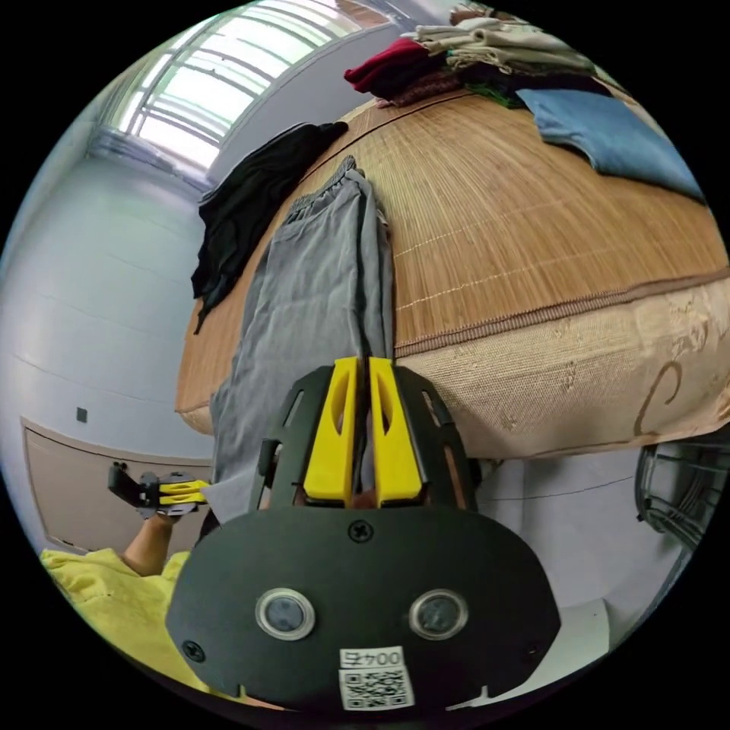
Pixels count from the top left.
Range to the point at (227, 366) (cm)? 45.4 cm.
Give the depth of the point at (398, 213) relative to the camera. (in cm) 22.3 cm.
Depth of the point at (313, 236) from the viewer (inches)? 11.8 in.
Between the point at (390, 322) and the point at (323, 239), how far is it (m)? 0.201 m.
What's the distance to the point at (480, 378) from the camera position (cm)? 13.3 cm.
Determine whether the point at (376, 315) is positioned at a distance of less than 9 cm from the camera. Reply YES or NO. NO.
